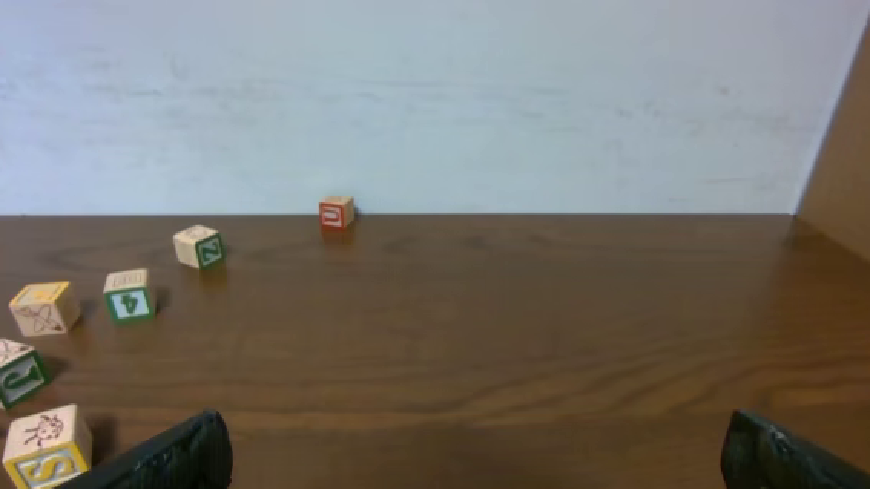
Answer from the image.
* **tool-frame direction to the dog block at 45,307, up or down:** Down
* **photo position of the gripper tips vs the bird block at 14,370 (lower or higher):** Lower
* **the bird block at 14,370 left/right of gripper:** Left
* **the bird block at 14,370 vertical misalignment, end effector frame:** Down 117 mm
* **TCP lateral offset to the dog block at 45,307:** Left 317 mm
